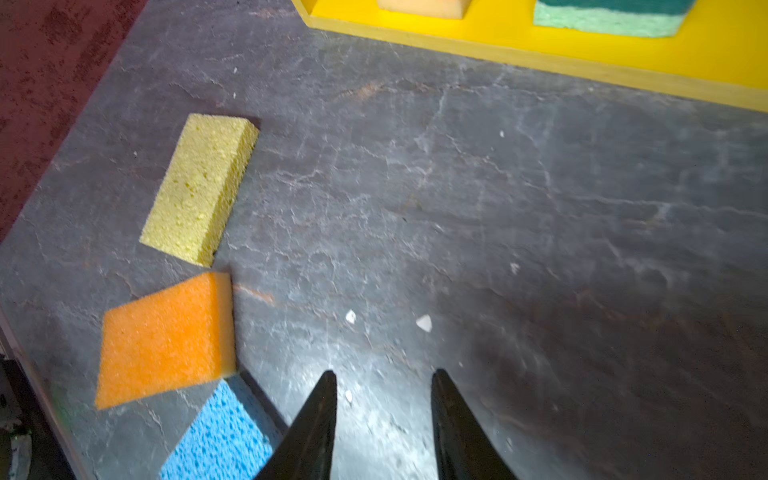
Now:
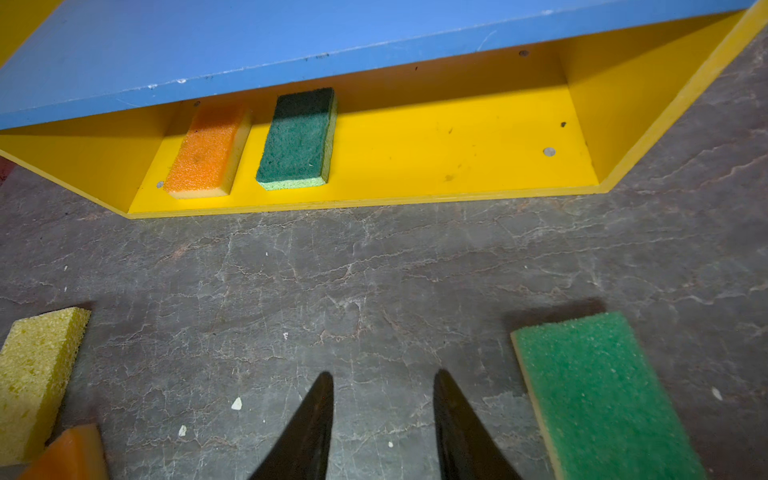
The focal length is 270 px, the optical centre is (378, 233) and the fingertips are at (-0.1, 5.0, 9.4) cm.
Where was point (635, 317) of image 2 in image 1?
out of view
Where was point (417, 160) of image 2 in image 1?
out of view
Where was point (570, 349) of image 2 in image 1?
out of view
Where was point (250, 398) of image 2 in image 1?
[444, 325]
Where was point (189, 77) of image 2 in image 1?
out of view
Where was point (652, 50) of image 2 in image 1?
out of view
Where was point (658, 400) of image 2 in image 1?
out of view
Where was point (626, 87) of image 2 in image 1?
out of view
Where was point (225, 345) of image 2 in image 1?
[417, 240]
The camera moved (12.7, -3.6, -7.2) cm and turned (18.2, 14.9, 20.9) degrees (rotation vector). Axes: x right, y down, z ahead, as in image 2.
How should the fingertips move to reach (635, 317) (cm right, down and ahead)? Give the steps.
Match in image 1: out of view, so can't triangulate
Estimated depth: about 18.7 cm
Right of the camera: about 17.9 cm
Down from the camera: about 5.5 cm
From the fingertips = (right, down, depth) - fingertips = (17.9, 5.5, 18.7) - (-0.1, 5.0, 9.4) = (18.0, 0.5, 9.3) cm
Between the fingers? no
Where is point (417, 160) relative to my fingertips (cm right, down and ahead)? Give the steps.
Match in image 1: out of view, so can't triangulate
Estimated depth: about 26.2 cm
Right of the camera: about 3.7 cm
Down from the camera: about -6.6 cm
From the fingertips = (right, down, depth) - fingertips = (3.7, -6.6, 26.2) - (-0.1, 5.0, 9.4) = (3.8, -11.6, 16.8) cm
Between the fingers? no
